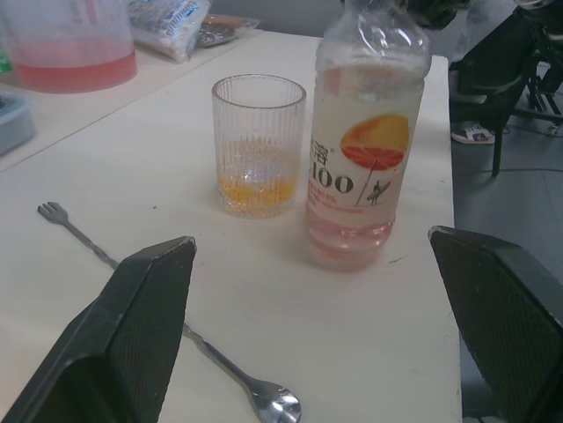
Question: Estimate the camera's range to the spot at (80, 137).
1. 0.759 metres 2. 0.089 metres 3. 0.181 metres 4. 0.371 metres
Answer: 4

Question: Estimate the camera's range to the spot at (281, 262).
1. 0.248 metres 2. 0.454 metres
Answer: 1

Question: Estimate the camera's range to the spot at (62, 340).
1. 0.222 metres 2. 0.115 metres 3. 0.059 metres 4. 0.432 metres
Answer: 3

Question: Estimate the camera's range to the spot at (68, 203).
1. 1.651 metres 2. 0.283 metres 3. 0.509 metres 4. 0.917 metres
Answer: 2

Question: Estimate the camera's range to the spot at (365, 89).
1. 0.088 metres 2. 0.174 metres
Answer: 2

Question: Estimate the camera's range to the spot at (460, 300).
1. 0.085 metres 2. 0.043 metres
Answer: 1

